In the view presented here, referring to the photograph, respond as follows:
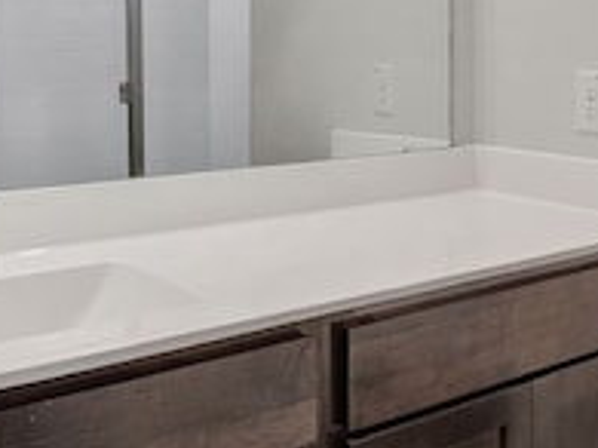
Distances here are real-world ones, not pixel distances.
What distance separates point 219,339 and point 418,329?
11.6 inches

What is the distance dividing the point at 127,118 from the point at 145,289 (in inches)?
15.4

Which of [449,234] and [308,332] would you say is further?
[449,234]

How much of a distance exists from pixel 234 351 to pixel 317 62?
0.85 m

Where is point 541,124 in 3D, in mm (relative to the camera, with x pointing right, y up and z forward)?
(474, 193, 1936)

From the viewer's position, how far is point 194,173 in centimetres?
179

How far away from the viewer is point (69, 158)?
1.68 metres

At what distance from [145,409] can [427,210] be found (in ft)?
2.84

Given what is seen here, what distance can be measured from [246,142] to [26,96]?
39cm

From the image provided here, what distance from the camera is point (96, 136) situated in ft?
5.59

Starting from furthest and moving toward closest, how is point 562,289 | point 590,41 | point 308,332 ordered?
point 590,41 → point 562,289 → point 308,332

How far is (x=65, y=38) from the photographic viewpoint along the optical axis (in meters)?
1.70

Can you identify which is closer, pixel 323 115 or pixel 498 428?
pixel 498 428

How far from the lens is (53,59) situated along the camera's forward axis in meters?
1.68

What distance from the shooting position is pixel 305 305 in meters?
1.27

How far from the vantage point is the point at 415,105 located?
2026 mm

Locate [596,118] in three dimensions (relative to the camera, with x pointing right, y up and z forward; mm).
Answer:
(542, 191, 1793)

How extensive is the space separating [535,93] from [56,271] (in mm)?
959

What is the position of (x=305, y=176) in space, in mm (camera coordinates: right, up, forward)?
(17, 91, 1918)

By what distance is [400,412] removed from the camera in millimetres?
1375

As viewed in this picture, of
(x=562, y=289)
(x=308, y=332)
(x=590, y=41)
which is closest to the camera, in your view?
(x=308, y=332)

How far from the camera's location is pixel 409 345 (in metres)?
1.37

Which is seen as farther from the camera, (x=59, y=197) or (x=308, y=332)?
(x=59, y=197)
